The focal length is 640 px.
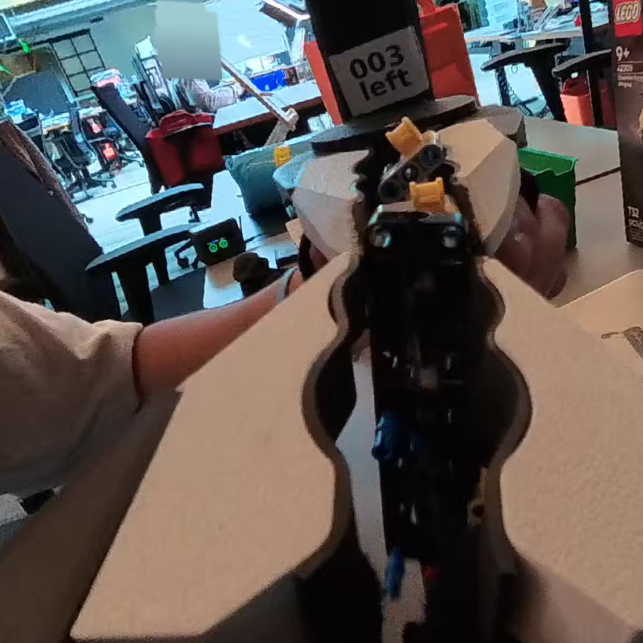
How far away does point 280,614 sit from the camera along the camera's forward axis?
0.069 m

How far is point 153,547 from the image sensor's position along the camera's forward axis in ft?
0.247

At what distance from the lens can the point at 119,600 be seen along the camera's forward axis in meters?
0.070

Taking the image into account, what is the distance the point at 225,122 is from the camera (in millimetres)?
3160

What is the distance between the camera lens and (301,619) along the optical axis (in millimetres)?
71

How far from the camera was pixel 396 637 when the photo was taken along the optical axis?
322 mm

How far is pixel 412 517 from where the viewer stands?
0.497 ft

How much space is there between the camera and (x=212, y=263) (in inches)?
43.74
